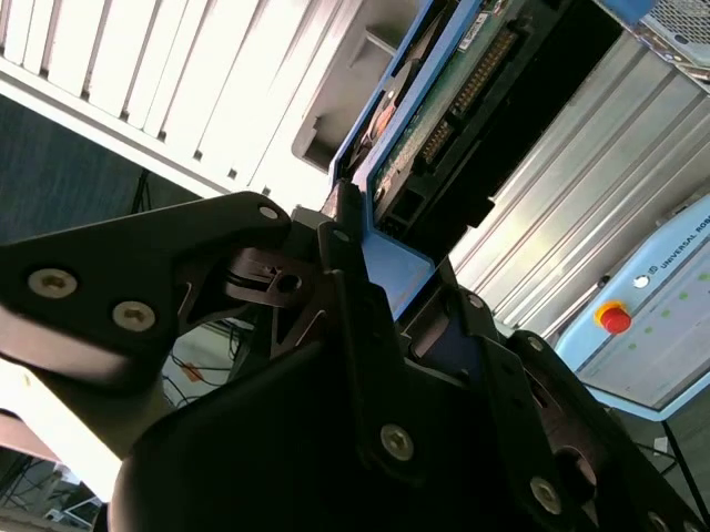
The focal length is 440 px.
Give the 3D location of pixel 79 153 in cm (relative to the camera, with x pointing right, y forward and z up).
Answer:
(-82.0, 130.0, 32.9)

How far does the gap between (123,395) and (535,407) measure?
0.077 meters

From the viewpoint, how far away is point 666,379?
569 millimetres

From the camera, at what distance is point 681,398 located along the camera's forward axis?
0.586 metres

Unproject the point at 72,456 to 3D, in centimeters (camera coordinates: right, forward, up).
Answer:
(-4.4, 6.8, -3.0)

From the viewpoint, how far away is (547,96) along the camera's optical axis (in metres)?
0.114

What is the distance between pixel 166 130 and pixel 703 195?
549 millimetres

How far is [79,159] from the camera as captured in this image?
51.52 inches

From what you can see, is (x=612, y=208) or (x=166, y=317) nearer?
(x=166, y=317)

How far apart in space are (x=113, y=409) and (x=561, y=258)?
0.528 meters

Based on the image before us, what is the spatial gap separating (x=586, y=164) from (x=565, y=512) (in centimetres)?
46.0

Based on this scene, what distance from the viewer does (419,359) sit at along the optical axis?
0.123 m

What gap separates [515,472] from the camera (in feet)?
0.236

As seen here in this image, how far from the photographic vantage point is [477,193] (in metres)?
0.128

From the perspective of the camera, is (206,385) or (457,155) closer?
(457,155)

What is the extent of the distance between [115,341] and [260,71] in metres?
0.405

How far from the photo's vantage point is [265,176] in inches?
18.54

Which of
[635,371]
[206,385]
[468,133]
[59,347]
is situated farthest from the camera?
[206,385]

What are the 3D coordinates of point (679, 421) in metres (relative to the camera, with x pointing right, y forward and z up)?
(1.395, 1.860, -0.679)

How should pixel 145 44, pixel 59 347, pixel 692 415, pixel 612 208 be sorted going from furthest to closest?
pixel 692 415 > pixel 612 208 > pixel 145 44 > pixel 59 347

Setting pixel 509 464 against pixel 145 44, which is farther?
pixel 145 44

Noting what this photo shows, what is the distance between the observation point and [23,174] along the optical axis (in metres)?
1.345

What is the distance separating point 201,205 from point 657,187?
517mm
